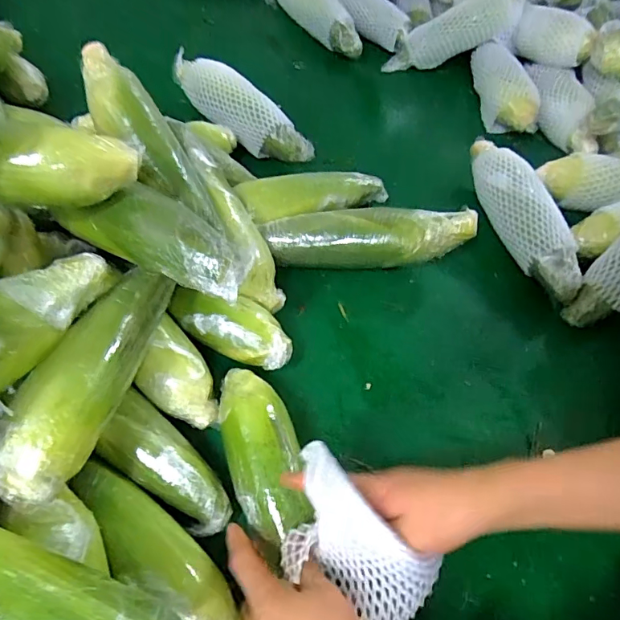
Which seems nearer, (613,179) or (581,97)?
(613,179)

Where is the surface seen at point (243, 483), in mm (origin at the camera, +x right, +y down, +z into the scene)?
(-55, 145, 395)

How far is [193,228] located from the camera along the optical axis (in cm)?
38.4

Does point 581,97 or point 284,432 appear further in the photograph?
point 581,97

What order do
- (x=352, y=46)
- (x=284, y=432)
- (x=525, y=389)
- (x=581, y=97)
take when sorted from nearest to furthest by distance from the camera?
(x=284, y=432)
(x=525, y=389)
(x=581, y=97)
(x=352, y=46)

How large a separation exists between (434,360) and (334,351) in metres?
0.12

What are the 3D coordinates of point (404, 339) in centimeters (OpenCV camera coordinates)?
(10.9, 3.4, 54.4)

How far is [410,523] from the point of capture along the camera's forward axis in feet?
1.12

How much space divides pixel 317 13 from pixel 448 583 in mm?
919

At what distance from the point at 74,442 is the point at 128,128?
29.3 cm

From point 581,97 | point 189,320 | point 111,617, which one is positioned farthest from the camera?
point 581,97

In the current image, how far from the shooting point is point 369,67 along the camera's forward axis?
87.9 centimetres

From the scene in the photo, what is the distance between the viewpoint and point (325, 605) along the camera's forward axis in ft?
0.99

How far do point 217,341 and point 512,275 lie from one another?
389mm

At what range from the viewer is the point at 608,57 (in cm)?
68.0

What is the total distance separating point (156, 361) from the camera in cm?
42.6

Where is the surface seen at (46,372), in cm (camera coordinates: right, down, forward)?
(-18.6, 4.4, 33.4)

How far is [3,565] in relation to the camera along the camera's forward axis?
0.26 m

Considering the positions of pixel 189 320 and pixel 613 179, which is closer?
pixel 189 320

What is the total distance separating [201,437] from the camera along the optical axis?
446mm

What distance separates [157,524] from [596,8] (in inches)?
38.60

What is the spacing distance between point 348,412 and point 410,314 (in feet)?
0.47

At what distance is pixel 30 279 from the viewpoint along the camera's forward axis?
337 millimetres
